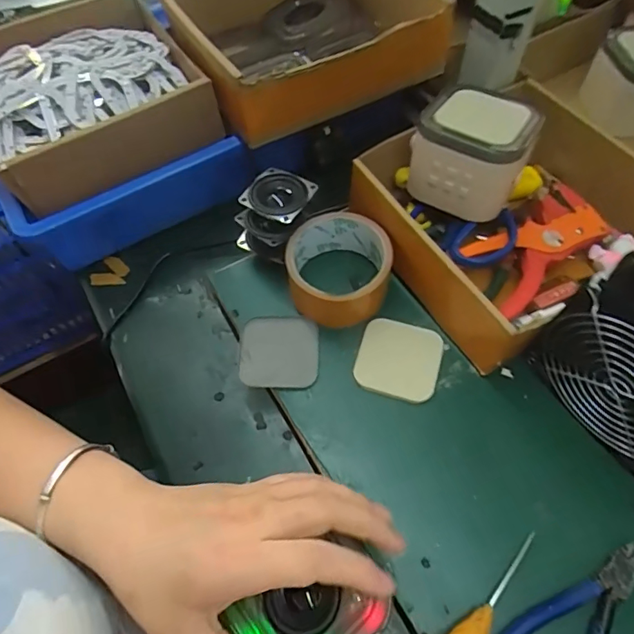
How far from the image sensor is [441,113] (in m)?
0.394

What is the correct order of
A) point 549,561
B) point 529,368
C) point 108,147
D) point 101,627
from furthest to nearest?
point 108,147
point 529,368
point 549,561
point 101,627

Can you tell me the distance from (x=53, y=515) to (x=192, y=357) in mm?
186

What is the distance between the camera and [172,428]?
0.410m

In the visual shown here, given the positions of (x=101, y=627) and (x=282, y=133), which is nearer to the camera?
(x=101, y=627)

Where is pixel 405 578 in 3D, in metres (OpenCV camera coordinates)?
(0.059, 0.175, 0.328)

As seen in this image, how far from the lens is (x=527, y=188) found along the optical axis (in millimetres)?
460

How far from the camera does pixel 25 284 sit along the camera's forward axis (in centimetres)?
88.1

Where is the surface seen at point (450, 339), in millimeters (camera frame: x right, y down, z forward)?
(111, 19, 409)

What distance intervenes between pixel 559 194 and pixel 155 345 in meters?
0.393

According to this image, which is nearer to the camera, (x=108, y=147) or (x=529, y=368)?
(x=529, y=368)

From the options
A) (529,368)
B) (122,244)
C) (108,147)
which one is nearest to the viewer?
(529,368)

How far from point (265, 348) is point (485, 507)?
205mm

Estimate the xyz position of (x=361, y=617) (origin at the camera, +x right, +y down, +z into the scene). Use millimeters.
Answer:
(25, 171, 279)

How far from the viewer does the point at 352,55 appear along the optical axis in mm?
416

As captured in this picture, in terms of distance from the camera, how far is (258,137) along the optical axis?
1.462ft

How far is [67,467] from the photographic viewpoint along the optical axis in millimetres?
293

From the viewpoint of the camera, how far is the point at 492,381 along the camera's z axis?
39.4 cm

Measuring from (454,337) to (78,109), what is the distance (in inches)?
15.15

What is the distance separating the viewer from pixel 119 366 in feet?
1.401

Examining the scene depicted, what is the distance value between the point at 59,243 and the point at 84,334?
65.0 cm

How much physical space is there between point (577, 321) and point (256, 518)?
0.781 ft

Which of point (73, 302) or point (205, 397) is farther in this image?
point (73, 302)
